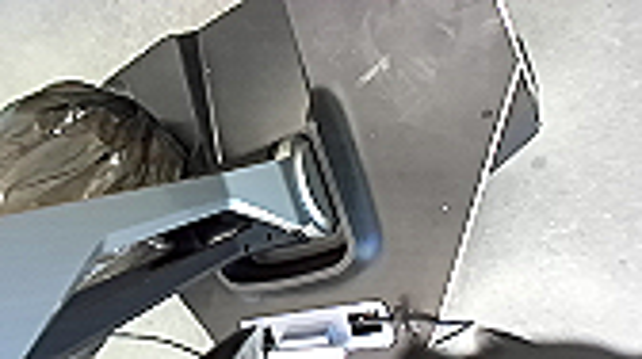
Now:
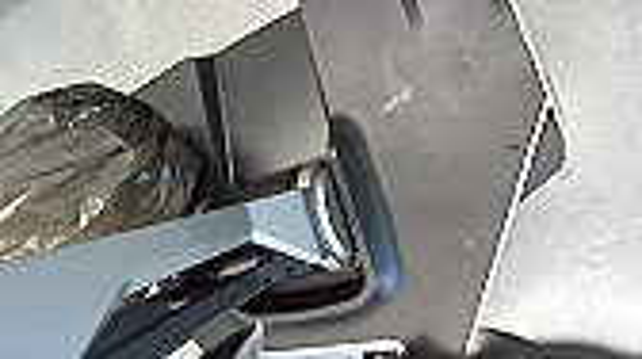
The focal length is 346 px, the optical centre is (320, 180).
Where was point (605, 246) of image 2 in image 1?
[567, 234]
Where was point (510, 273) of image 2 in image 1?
[476, 253]
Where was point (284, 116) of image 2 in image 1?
[269, 87]
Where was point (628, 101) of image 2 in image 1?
[610, 98]
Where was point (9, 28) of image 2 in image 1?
out of view
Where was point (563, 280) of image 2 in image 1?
[524, 263]
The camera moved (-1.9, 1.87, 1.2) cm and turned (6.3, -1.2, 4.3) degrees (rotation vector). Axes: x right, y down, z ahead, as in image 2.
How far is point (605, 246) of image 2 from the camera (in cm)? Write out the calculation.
Same point in image 1: (567, 234)
Lens distortion: small
With the camera's turn undone = (567, 234) rotated by (-6.3, 1.2, -4.3) degrees = (588, 255)
Parallax in x = 588 - 605 = -17 px
Pixels from centre = 588 - 320 = 268 px
Depth = (focal length * move right - pixels from centre * move ahead) / parallax = (346 * (-1.9) - 268 * 1.2) / (-17) = (-657.4 - 321.6) / (-17) = -979 / (-17) = 57.6 cm
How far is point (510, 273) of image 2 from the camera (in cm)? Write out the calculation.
Same point in image 1: (476, 253)
Lens distortion: small
With the camera's turn undone = (476, 253) rotated by (-6.3, 1.2, -4.3) degrees = (496, 282)
Parallax in x = 496 - 510 = -14 px
Pixels from centre = 496 - 320 = 176 px
Depth = (focal length * move right - pixels from centre * move ahead) / parallax = (346 * (-1.9) - 176 * 1.2) / (-14) = (-657.4 - 211.2) / (-14) = -868.6 / (-14) = 62.0 cm
